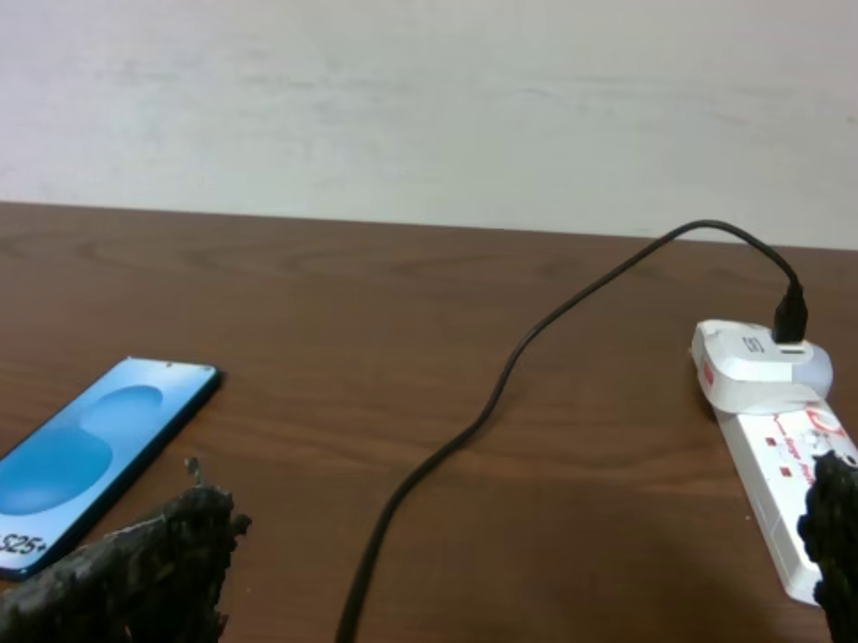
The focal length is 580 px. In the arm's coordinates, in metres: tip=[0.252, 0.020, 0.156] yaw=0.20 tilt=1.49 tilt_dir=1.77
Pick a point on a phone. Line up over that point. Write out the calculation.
Phone: at (9, 526)
Spot straight below the gripper: below the picture
Gap right in the picture ~ -0.228 m
Gap up in the picture ~ 0.123 m
Picture right, in the arm's axes = (cos(yaw), sin(yaw)) = (cos(0.20), sin(0.20)) = (0.980, 0.199)
Picture up, in the arm's axes = (-sin(yaw), cos(yaw)) = (-0.199, 0.980)
Move = gap right * picture right + gap up * picture up = -0.228 * (0.980, 0.199) + 0.123 * (-0.199, 0.980) = (-0.248, 0.075) m
Target = tip + move = (0.252, 0.020) + (-0.248, 0.075) = (0.004, 0.095) m
Distance to move = sqrt((-0.248)**2 + 0.075**2) = 0.259 m
Lined up already (within 0.02 m)? 0.259 >= 0.02, so no
